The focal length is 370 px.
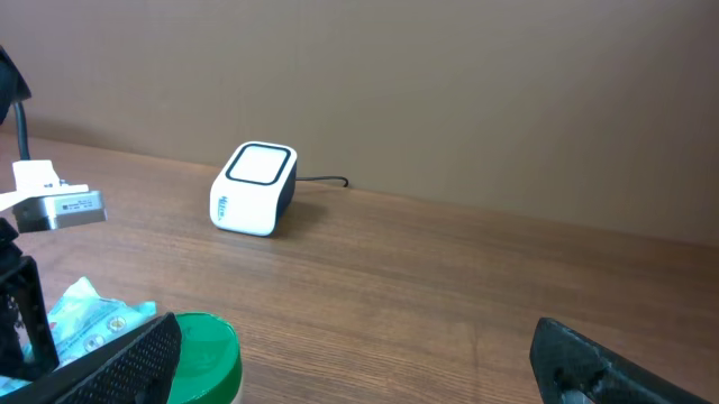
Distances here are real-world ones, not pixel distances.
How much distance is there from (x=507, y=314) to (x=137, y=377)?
0.383m

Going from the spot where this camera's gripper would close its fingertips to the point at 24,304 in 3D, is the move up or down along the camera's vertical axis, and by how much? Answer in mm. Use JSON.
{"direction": "down", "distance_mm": 29}

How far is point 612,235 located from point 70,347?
0.696 m

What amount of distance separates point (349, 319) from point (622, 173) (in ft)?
1.604

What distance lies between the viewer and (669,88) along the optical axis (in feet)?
1.642

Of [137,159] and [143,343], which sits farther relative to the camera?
[137,159]

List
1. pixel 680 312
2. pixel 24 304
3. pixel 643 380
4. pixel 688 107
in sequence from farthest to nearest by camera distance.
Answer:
pixel 688 107, pixel 680 312, pixel 24 304, pixel 643 380

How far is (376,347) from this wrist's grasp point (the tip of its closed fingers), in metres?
0.254

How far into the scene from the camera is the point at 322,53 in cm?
56.0

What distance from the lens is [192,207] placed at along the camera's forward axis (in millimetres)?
525

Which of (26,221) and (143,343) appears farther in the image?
(26,221)

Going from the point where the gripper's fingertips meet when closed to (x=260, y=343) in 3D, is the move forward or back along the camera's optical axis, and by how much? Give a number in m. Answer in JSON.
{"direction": "forward", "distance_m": 0.223}

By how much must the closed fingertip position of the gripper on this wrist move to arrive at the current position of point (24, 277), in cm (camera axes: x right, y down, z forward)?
(-20.0, 1.1, 12.3)

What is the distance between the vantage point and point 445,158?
59.5 centimetres

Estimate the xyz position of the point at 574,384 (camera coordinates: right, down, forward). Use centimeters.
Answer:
(4.7, 3.9, 7.7)

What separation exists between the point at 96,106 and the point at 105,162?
11.7cm

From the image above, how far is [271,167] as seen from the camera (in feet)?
1.614

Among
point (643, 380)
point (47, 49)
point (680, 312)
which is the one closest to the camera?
point (643, 380)

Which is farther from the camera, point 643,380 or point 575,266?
point 575,266

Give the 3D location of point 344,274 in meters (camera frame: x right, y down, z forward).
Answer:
(-0.014, 0.084, 0.419)

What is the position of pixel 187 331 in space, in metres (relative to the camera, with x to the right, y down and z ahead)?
(-0.101, 0.078, 0.216)

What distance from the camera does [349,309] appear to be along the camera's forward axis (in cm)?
36.9

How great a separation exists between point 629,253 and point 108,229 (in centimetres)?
71.9

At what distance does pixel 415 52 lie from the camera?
53.7 cm

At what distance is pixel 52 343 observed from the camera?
0.236 meters

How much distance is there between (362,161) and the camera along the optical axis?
622 mm

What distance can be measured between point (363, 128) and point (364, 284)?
11.26 inches
